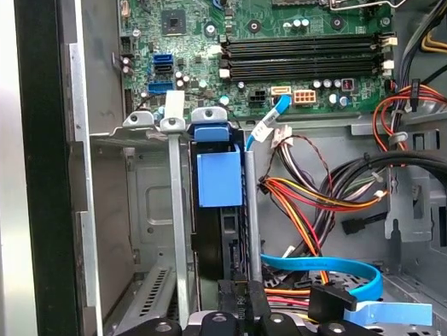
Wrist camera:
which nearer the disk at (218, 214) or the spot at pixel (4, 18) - the disk at (218, 214)
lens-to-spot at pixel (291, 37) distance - 30.0 cm
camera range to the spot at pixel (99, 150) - 23.7 cm
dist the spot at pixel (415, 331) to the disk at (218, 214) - 15.6 cm
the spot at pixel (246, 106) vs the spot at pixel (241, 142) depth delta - 13.0 cm
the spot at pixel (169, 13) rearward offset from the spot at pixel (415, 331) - 8.5 cm
